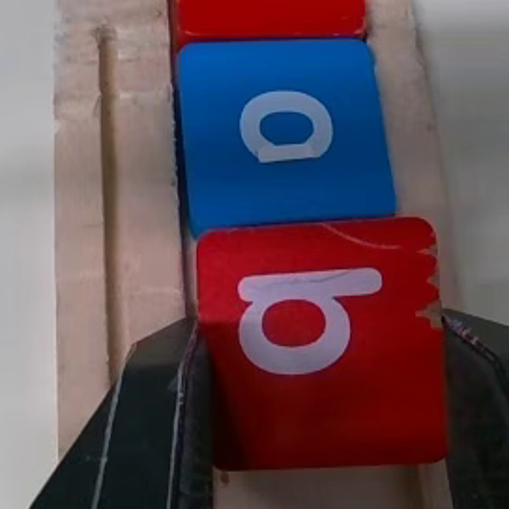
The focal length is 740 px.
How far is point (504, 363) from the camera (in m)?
0.076
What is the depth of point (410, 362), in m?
0.094
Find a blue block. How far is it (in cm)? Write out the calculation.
Position in the image: (283, 126)
Edge pixels: (183, 140), (382, 120)
Apparent size = sqrt((382 - 183)^2 + (140 - 120)^2) = 200 px
Real size ≈ 3.3 cm
Distance = focal length * real size / apparent size = 740 * 3.3 / 200 = 12.2 cm
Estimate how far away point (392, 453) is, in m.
0.094
